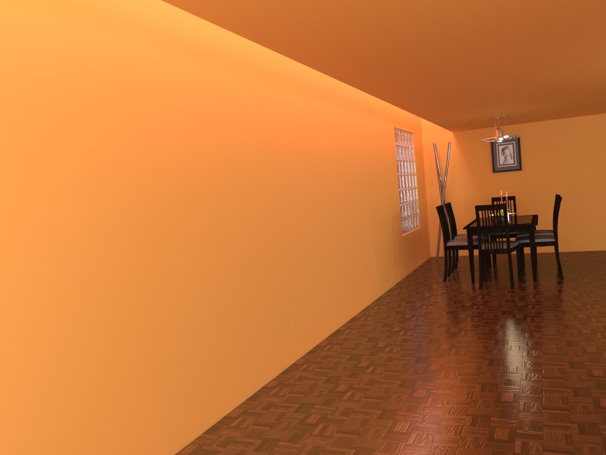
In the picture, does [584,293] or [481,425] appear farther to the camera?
[584,293]

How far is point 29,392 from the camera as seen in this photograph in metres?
1.77

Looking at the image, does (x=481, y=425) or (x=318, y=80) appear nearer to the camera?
(x=481, y=425)

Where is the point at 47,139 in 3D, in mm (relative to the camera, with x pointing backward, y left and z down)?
(-1897, 853, -292)

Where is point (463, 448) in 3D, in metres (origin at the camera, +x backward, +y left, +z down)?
(-2.26, -0.63, 0.87)

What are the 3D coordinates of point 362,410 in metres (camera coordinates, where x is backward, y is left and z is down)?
(-2.74, -0.28, 0.88)

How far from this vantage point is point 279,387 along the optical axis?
317cm

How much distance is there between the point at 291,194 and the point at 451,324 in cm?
159

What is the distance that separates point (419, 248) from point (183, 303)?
17.4 feet

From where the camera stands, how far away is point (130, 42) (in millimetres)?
2316

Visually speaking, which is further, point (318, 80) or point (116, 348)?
point (318, 80)

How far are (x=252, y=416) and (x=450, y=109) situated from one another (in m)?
3.64

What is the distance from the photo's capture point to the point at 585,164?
23.9 feet

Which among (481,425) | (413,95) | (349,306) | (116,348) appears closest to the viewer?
(116,348)

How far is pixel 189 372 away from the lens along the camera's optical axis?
8.39 feet

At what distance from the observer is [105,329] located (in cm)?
209

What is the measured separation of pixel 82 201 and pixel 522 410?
2.07 meters

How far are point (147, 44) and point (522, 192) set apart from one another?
248 inches

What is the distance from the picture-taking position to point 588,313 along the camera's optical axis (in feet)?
13.8

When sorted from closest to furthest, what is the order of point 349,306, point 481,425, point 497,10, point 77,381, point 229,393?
point 77,381 < point 497,10 < point 481,425 < point 229,393 < point 349,306

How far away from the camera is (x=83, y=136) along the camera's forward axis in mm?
2045

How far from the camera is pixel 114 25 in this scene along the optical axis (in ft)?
7.32

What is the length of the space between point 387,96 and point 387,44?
1.55m
